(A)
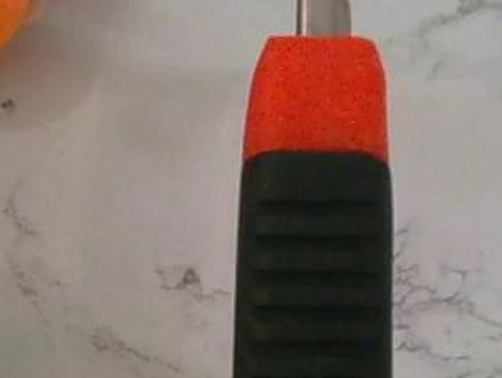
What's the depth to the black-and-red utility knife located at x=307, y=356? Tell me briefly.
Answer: Roughly 62 mm.
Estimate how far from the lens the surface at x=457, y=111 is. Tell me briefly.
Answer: Around 217 mm.
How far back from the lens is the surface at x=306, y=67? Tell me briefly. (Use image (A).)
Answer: Roughly 71 mm.
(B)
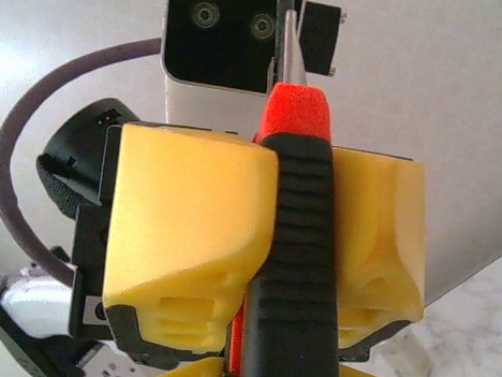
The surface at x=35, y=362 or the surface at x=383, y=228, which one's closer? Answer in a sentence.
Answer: The surface at x=383, y=228 sits closer.
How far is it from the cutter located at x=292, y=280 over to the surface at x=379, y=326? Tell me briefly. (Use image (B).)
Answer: approx 30 mm
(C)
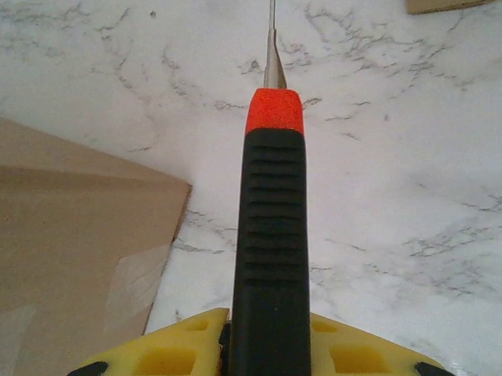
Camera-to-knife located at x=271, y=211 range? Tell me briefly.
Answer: Roughly 67 mm.
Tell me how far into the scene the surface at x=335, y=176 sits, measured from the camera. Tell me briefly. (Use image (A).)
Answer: About 67 mm.
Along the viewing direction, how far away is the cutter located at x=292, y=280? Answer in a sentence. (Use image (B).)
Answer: That's 63 mm.
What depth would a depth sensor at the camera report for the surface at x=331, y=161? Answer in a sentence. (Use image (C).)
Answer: The camera is 216 mm from the surface at x=331, y=161.
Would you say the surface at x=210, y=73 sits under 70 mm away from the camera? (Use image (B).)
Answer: no
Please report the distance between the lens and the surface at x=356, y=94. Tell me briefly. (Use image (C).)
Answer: 214 mm.
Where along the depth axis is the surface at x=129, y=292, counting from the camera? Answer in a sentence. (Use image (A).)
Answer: I'd estimate 221 mm.
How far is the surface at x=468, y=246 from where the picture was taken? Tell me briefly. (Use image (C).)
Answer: 198 mm from the camera.
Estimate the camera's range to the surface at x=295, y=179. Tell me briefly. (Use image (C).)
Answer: Estimated at 69 mm.
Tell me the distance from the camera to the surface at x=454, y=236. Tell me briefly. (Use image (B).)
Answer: About 752 mm.
